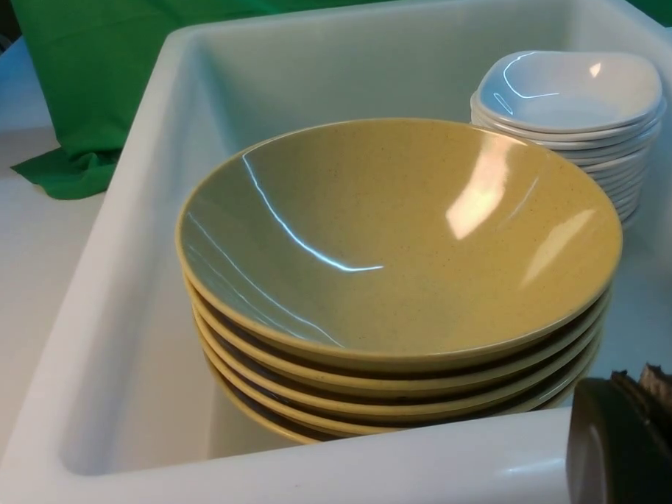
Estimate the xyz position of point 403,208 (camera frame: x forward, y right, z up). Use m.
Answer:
(0.430, 0.044, 0.028)

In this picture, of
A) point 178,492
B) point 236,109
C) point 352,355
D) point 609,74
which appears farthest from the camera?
point 236,109

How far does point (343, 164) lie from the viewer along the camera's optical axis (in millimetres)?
426

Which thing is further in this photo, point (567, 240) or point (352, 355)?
point (567, 240)

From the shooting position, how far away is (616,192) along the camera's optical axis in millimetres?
468

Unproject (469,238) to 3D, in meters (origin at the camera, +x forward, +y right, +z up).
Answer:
(0.412, 0.084, 0.008)

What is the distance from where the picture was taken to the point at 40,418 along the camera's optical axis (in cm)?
25.2

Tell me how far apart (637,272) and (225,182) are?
31.6 cm

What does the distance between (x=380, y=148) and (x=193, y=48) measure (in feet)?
0.886

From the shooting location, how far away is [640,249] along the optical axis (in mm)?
511

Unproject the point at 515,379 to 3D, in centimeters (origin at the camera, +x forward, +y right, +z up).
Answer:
(28.2, 7.7, -5.5)

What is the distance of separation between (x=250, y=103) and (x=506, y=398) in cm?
45.2

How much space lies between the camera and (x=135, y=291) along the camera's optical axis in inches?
13.20

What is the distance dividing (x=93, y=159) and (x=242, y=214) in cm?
39.7

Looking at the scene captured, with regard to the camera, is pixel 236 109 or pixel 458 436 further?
pixel 236 109

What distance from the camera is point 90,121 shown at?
2.355ft

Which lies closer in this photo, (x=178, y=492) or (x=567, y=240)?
(x=178, y=492)

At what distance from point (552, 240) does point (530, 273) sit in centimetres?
2.2

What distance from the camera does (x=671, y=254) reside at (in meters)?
0.479

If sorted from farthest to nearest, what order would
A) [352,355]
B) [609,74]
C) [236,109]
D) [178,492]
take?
[236,109] > [609,74] > [352,355] > [178,492]

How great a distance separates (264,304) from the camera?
14.79 inches

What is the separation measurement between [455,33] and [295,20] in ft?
0.492

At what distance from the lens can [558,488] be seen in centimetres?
19.3
